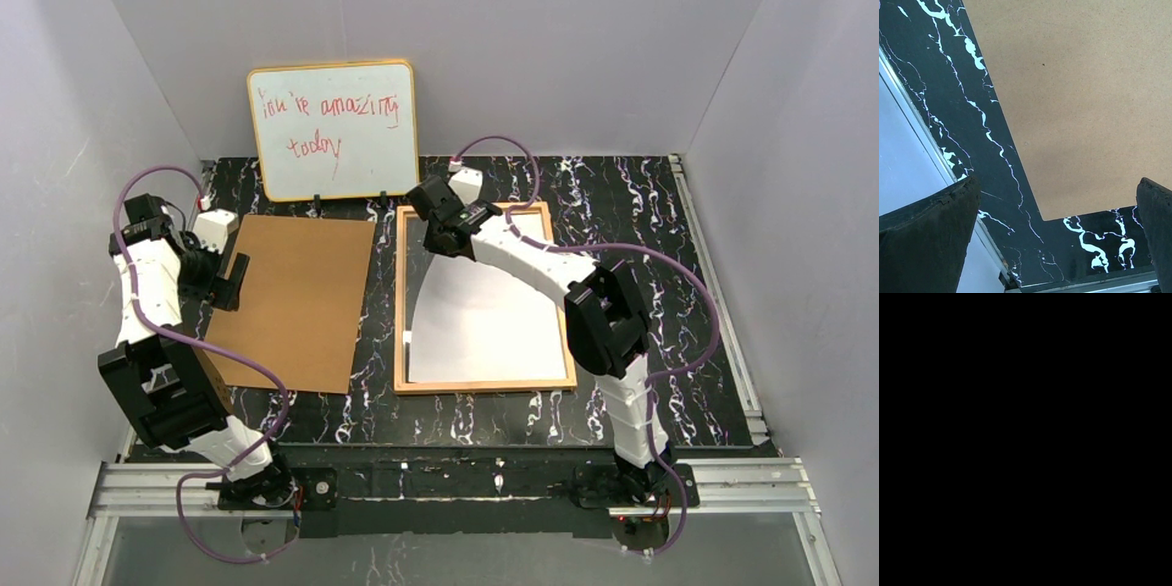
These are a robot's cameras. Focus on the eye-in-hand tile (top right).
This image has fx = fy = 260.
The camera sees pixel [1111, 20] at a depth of 209 millimeters.
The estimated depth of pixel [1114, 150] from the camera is 255 millimeters.
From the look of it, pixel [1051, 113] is 252 millimeters from the camera.
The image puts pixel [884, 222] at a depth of 89 millimeters.
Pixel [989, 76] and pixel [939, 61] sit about 47 millimeters from each other.
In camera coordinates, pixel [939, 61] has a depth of 253 millimeters.
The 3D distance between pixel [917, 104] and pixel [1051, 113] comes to 132 millimeters.
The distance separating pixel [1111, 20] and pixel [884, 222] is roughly 209 millimeters.
